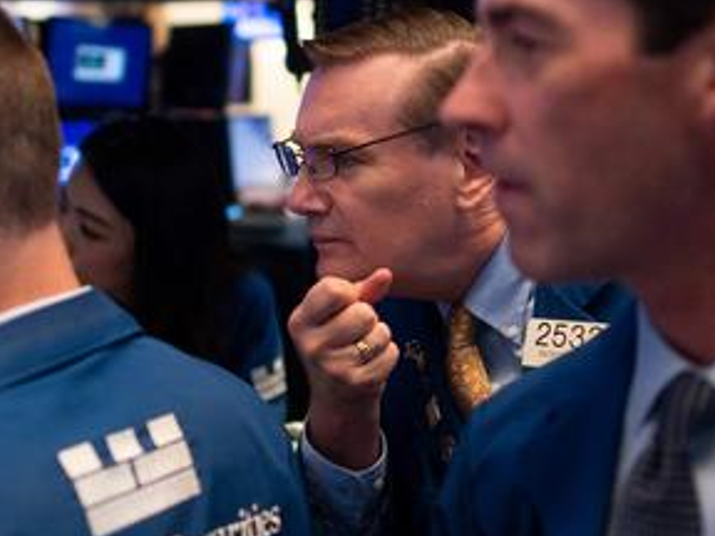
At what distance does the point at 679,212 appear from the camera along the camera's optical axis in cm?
95

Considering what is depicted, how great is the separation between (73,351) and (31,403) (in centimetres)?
8

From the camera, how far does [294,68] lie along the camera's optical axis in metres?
2.93

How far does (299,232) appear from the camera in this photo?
646 centimetres

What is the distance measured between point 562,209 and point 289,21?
2.06 meters

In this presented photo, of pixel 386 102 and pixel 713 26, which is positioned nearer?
pixel 713 26

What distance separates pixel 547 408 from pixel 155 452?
1.13ft

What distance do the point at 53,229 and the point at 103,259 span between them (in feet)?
6.53

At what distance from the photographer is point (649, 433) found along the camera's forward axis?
1.06m

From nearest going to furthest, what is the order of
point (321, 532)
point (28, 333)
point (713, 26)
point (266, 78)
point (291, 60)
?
point (713, 26) → point (28, 333) → point (321, 532) → point (291, 60) → point (266, 78)

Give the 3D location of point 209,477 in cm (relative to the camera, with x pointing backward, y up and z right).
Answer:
(-126, -19, -14)

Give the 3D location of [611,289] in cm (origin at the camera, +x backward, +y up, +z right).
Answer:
(-189, -3, 35)

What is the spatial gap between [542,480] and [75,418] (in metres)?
0.40

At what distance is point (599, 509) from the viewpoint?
1068mm

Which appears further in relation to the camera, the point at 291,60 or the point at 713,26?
the point at 291,60

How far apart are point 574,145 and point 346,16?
6.97ft

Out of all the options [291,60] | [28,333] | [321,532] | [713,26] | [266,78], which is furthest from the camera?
[266,78]

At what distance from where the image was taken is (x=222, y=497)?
4.16ft

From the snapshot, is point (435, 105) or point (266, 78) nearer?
point (435, 105)

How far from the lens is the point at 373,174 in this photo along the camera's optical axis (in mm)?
2109

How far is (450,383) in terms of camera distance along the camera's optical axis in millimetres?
1956

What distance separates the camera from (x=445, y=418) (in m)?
1.94

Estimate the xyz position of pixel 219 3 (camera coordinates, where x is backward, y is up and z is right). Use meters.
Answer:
(-12.82, 2.54, -1.32)
